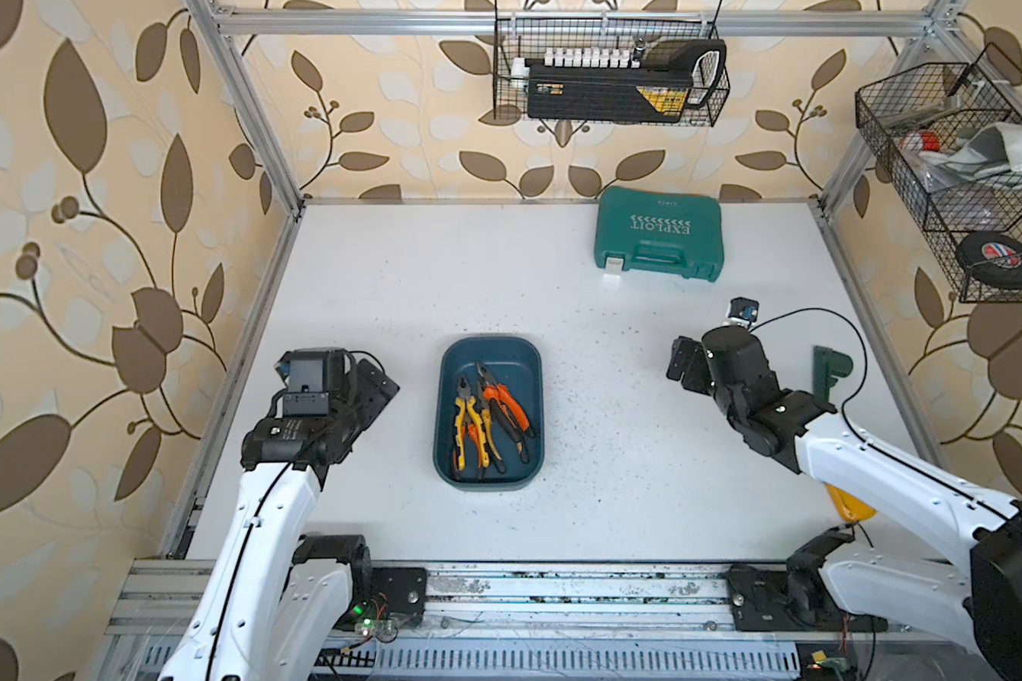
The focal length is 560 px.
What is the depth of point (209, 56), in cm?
97.0
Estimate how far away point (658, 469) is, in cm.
87.2
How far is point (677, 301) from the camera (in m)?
1.077
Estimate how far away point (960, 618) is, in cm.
47.2
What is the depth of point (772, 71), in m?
1.023
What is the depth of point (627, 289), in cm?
109.4
